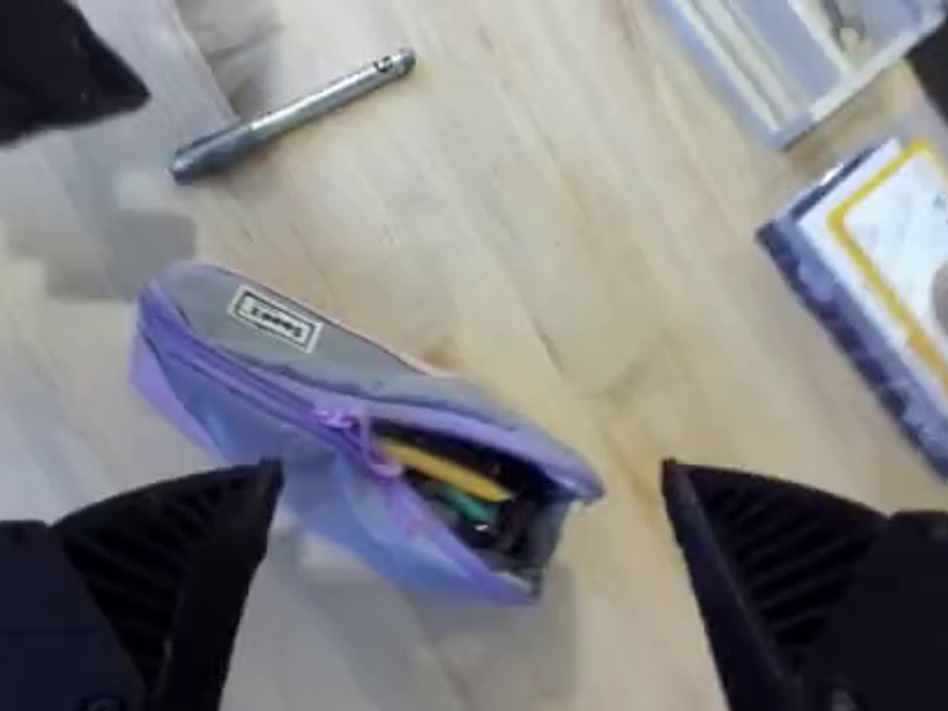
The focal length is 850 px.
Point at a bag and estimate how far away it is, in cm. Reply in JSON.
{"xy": [263, 379], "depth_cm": 33.1}
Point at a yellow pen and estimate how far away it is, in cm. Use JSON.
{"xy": [414, 456], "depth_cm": 36.9}
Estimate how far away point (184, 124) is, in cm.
42.7
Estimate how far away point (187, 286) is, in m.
0.355
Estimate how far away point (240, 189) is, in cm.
43.0
